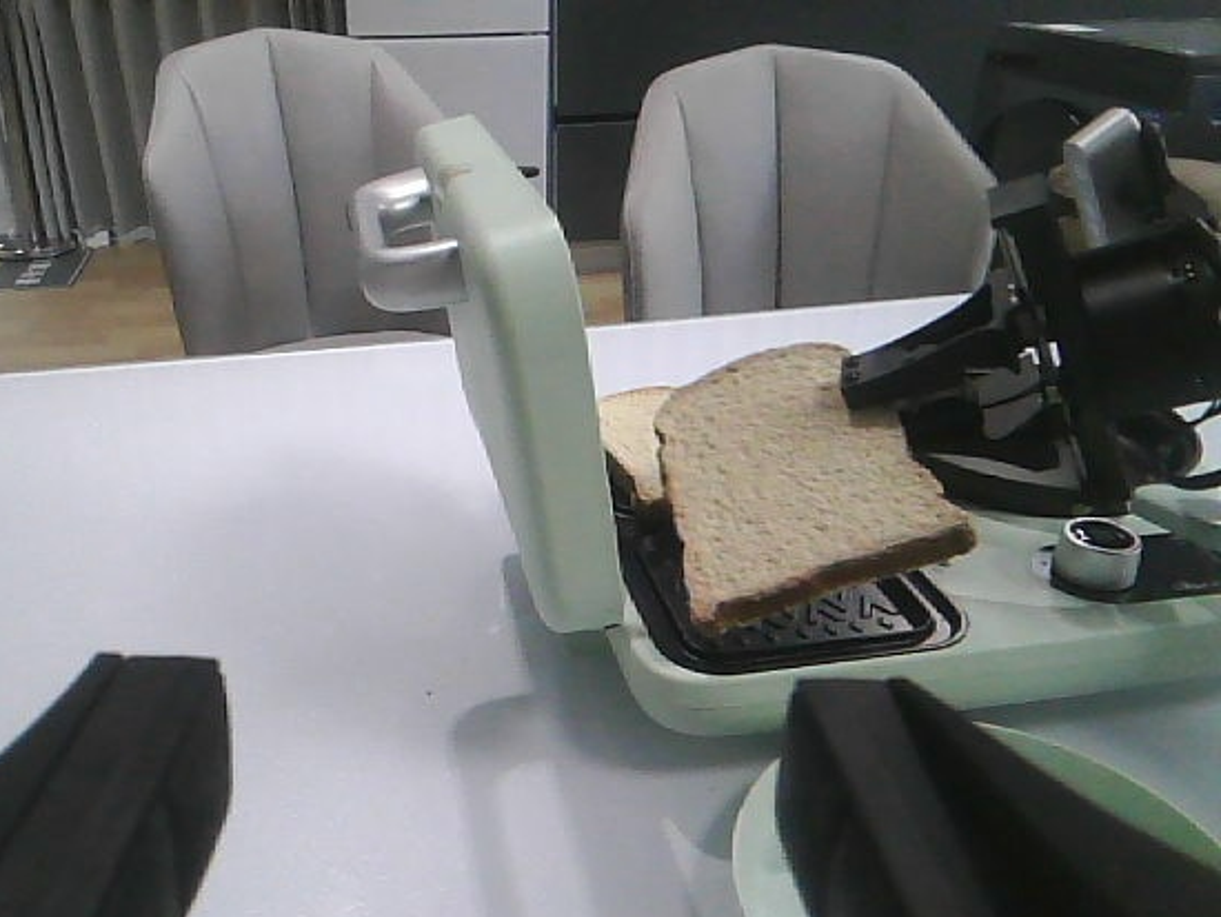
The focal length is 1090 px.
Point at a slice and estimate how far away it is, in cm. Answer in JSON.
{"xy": [800, 494], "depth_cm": 43.1}
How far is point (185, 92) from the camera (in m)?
1.566
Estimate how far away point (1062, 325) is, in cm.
39.9
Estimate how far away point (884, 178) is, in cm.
139.7
